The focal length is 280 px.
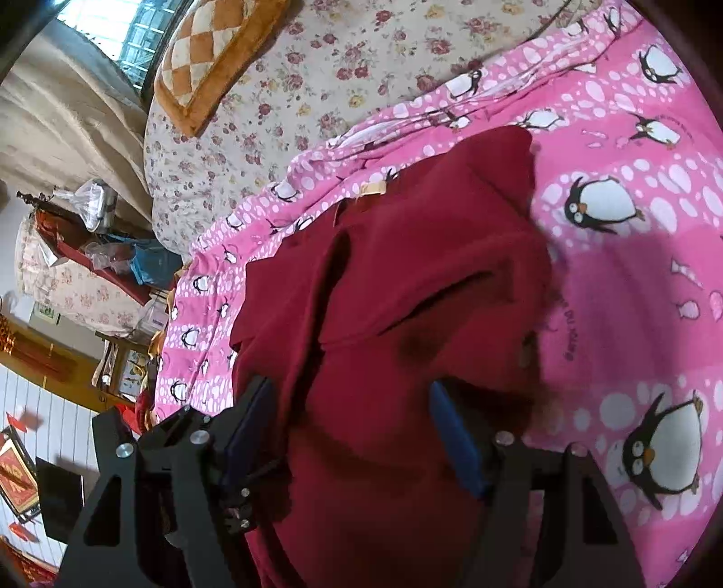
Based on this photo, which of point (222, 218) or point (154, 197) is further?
point (154, 197)

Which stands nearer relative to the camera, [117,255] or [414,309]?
[414,309]

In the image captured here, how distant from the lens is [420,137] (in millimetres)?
283

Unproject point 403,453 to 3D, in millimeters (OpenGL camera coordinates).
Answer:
(32, -87, -149)

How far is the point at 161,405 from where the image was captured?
541 millimetres

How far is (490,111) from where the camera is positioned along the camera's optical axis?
0.722 feet

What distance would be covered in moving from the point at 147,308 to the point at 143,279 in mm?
547

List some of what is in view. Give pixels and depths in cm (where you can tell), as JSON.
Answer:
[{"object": "blanket", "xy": [632, 226]}, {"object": "garment", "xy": [406, 293], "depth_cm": 15.5}]

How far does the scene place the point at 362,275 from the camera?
20.5 cm

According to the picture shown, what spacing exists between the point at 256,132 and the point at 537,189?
0.463m

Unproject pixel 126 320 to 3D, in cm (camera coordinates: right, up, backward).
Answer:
(-138.2, -6.9, -131.1)

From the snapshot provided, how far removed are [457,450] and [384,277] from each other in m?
0.122

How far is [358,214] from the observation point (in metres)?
0.294

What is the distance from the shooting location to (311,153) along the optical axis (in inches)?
14.20

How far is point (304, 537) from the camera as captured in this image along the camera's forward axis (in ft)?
0.491

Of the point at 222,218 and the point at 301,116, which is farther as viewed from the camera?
the point at 222,218

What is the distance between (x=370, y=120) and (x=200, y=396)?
574 millimetres

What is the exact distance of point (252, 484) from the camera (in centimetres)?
19.2
